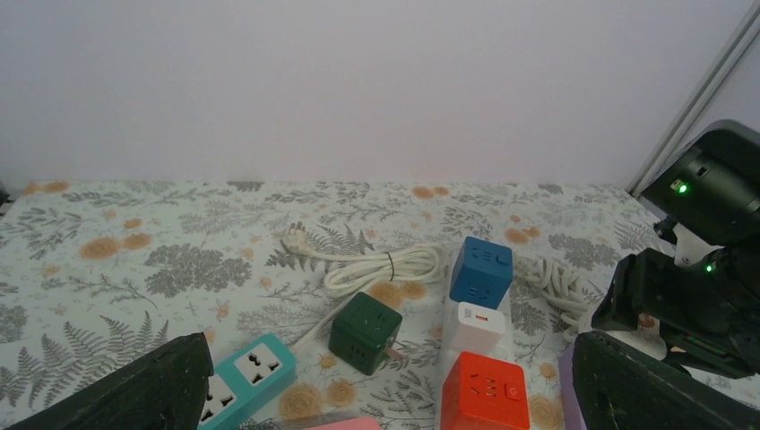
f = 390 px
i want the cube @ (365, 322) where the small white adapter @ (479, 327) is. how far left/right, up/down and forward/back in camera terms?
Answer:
Right: 0.115m; down: 0.003m; back: 0.008m.
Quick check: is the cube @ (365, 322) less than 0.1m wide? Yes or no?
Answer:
Yes.
